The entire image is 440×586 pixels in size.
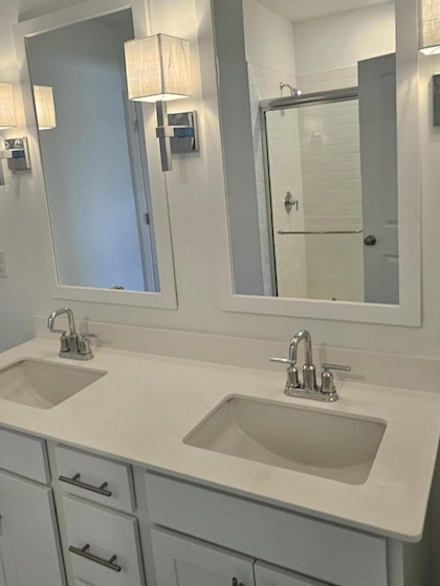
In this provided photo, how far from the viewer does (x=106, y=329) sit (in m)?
1.96

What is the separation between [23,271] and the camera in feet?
7.03

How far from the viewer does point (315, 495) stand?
1090 millimetres

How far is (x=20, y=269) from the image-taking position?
2.15 m

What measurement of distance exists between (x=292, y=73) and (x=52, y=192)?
3.55 feet

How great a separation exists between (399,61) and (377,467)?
0.99 meters

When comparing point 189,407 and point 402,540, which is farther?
point 189,407

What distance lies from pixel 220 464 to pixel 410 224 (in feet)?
2.59

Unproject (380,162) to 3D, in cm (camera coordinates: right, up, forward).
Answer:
(45, 37, 138)

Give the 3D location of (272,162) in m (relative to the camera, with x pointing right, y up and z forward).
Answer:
(0.17, 0.42, 1.56)

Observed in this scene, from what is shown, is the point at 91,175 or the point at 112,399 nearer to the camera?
the point at 112,399

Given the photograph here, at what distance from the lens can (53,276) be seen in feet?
6.72

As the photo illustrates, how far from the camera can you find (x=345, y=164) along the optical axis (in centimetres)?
145

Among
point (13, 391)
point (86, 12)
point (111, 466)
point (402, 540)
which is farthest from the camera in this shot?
point (13, 391)

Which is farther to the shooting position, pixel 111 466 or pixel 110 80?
pixel 110 80

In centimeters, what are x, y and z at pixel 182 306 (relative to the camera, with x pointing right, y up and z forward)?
(-13, -4, 178)

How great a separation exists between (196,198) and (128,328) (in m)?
0.59

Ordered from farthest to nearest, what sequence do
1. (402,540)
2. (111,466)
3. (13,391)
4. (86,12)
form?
(13,391) → (86,12) → (111,466) → (402,540)

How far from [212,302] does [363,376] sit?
0.53 meters

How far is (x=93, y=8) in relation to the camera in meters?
1.60

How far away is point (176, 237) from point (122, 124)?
1.54 feet

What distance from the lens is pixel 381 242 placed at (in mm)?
1440

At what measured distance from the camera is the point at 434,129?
1268 millimetres
